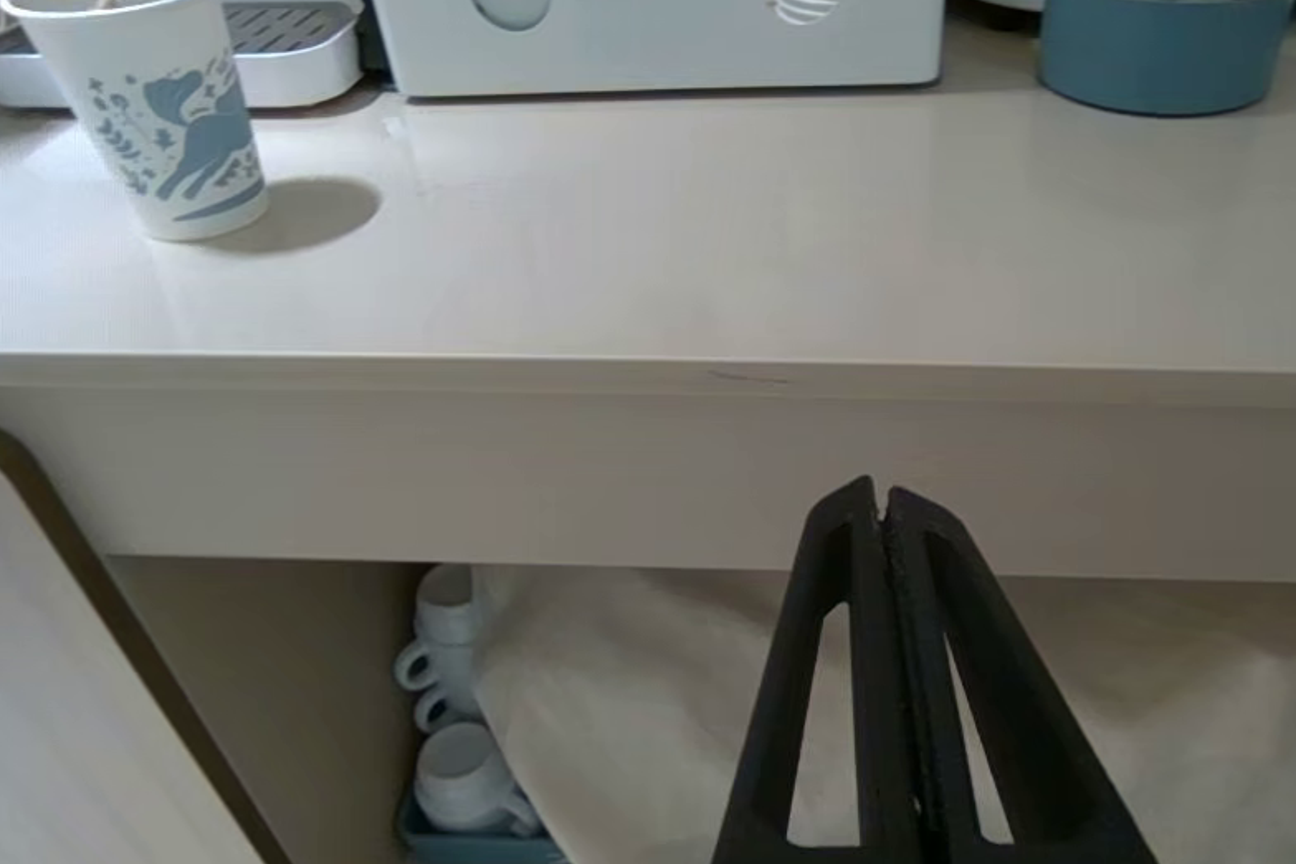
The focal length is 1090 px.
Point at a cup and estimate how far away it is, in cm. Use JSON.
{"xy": [466, 790], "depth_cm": 74.7}
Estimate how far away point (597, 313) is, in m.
0.395
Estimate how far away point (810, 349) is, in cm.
37.3
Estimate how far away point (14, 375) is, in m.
0.392
